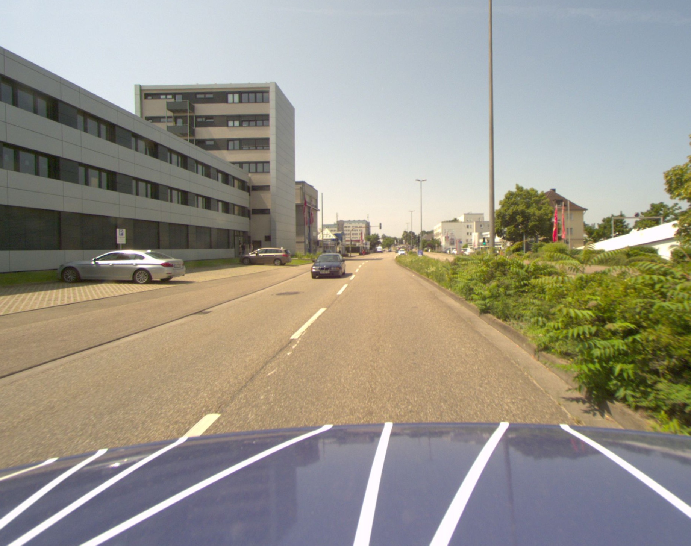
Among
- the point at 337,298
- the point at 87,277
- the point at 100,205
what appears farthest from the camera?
the point at 100,205

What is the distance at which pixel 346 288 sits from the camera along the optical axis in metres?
14.7

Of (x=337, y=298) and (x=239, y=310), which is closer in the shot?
(x=239, y=310)

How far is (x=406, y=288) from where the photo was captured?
13.2 meters

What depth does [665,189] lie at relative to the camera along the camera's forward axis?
17.3 m

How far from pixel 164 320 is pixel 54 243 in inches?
687

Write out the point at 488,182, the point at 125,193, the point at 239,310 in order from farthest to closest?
the point at 125,193 > the point at 239,310 > the point at 488,182

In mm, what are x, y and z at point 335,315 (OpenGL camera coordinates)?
(-191, -1059, -8878)

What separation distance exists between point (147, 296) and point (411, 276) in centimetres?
1168

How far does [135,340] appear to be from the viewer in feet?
25.0

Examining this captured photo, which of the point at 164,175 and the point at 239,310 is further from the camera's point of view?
the point at 164,175

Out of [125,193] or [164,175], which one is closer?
[125,193]

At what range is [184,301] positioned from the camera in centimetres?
1239

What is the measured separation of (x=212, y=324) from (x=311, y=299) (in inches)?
155

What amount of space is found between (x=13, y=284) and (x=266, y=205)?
35.0 m

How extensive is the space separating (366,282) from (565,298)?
12958mm

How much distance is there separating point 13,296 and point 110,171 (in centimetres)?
1460

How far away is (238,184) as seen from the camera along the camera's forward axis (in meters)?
44.1

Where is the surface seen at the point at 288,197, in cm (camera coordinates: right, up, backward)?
(-825, 1138, -5252)

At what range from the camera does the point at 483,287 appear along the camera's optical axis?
25.2 feet

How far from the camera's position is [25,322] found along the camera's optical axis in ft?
30.5

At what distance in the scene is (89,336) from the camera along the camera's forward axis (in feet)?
25.9

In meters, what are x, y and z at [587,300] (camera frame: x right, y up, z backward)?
(2.69, -0.31, -3.50)
